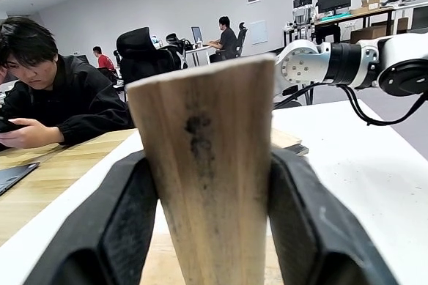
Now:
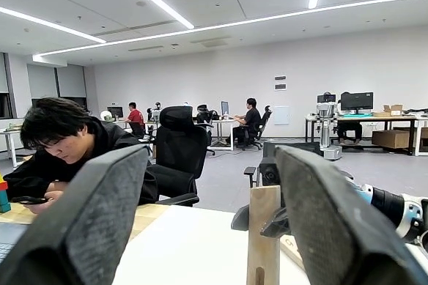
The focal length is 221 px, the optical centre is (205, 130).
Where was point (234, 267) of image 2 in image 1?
hidden
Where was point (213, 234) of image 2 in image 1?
hidden
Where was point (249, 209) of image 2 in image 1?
moved
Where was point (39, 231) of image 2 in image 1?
on the gripper
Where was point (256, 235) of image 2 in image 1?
moved
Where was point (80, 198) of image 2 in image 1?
on the gripper
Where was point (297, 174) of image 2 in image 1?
on the gripper
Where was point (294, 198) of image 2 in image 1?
on the gripper
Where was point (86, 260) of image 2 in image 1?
on the gripper
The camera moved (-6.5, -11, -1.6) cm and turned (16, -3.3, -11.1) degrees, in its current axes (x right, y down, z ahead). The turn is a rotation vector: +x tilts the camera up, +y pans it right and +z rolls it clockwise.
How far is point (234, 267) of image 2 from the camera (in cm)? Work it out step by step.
In image 1: hidden, so can't triangulate
Depth ≈ 48.6 cm
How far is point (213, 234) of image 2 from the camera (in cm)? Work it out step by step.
In image 1: hidden, so can't triangulate
Depth ≈ 60.7 cm
